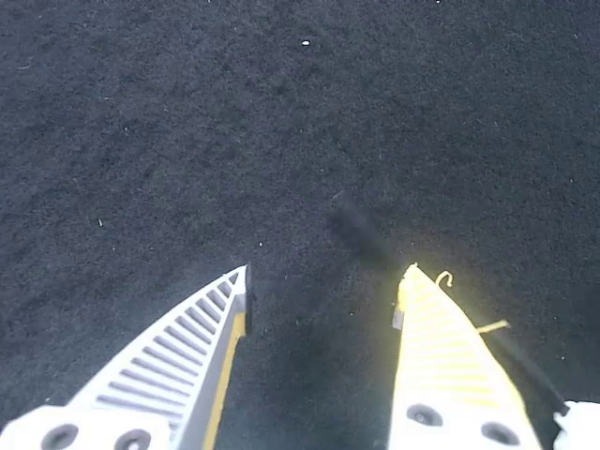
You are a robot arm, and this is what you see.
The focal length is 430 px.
(1) What's the range from the camera to point column 442, row 286? (Unit: centimetres)
Solution: 19.7 centimetres
(2) Estimate, in the real 3D scene, the distance from point column 596, row 328 to point column 277, row 158. (Unit: centimetres)
Solution: 17.4 centimetres
(3) Between point column 232, row 120 and point column 586, row 54, how far is it? (Unit: centimetres)
Solution: 24.3 centimetres
